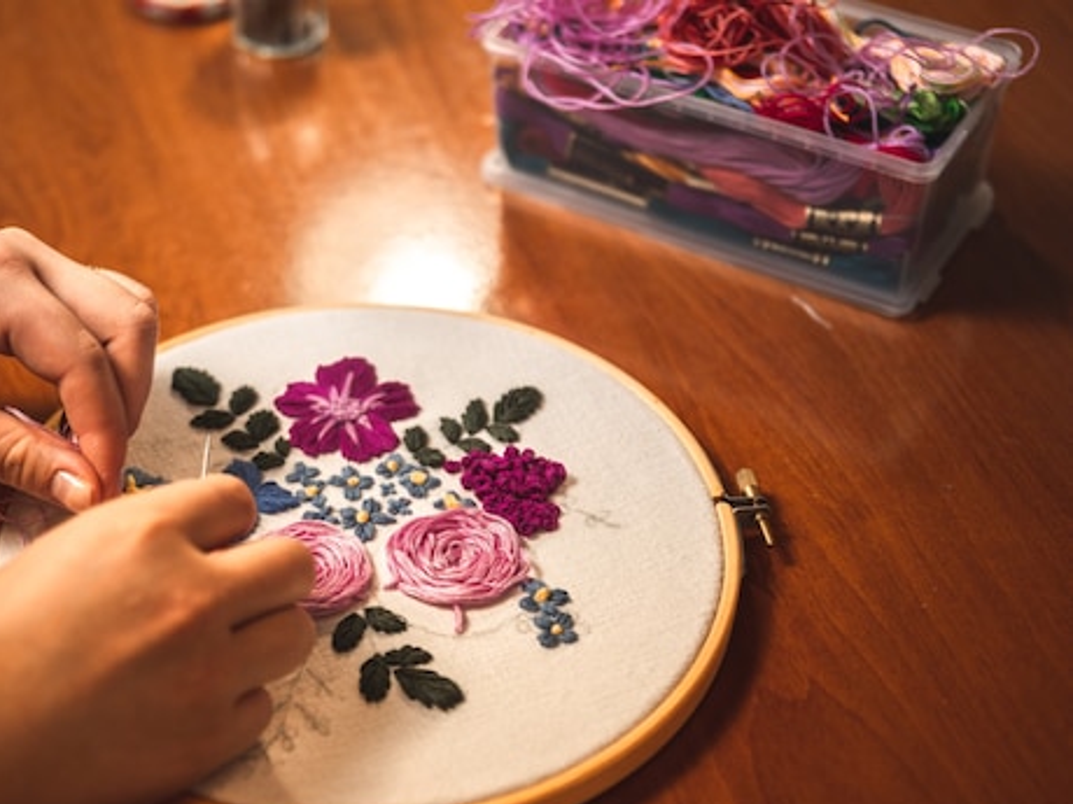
From where this photo was taken, how far away is the white fabric (m)? Answer in JSON.
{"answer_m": 0.557}
camera to the embroidery hoop located at (579, 404) distance pls
Give it in m. Answer in JSON.
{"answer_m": 0.628}
